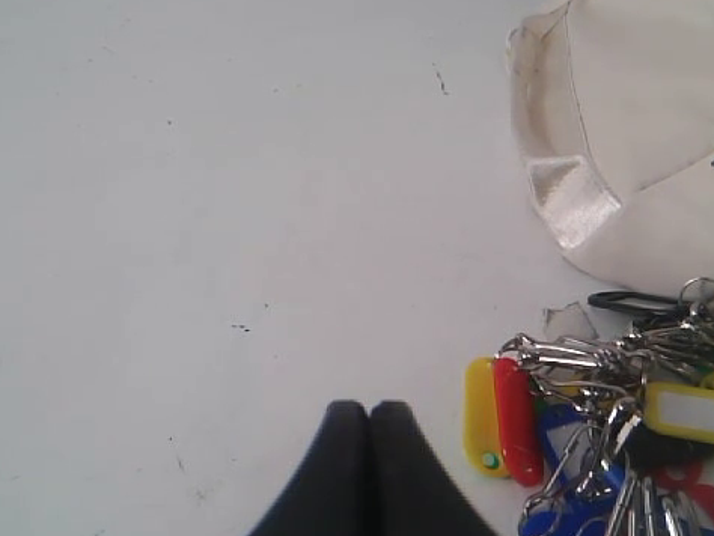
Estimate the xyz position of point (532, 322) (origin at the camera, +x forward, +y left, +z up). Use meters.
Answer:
(0.323, -0.076, -0.024)

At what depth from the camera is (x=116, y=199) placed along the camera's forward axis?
414 mm

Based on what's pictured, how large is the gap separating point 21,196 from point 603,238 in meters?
0.315

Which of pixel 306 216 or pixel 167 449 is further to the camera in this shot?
pixel 306 216

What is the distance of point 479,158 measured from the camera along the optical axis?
416mm

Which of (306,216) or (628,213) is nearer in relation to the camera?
(628,213)

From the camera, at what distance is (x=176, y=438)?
0.955ft

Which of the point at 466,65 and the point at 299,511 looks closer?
the point at 299,511

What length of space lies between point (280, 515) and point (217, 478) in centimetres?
20.5

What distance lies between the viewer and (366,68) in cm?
49.9

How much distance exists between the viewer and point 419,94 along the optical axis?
1.544ft

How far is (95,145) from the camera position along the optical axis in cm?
45.6

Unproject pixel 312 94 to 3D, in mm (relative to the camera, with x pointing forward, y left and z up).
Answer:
(481, 29, 113)

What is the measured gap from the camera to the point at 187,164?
43.4cm

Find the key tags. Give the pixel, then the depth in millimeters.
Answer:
[662, 473], 258 millimeters

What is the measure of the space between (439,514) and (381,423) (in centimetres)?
2.5

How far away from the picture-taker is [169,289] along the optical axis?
35.6 cm

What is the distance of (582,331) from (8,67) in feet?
1.464
